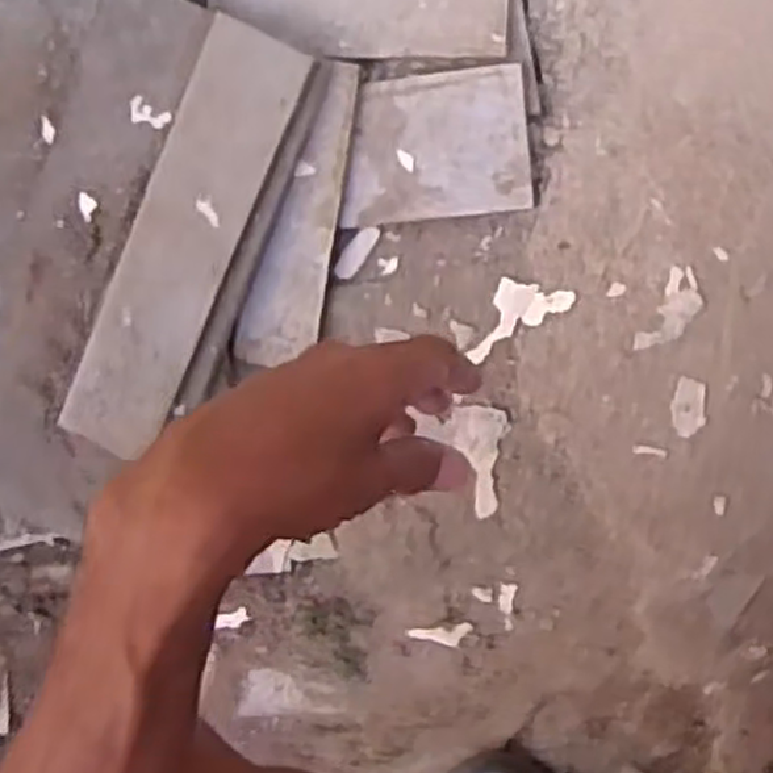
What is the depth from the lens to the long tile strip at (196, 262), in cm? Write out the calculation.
Edges: (266, 34), (100, 449)
True span across the view ≈ 28.4 cm
Span in pixels = √((266 − 100)² + (449 − 34)²) = 447 px
Focal length ≈ 1040 px
Depth = focal length × true span / span in pixels = 1040 × 28.4 / 447 = 66.1 cm
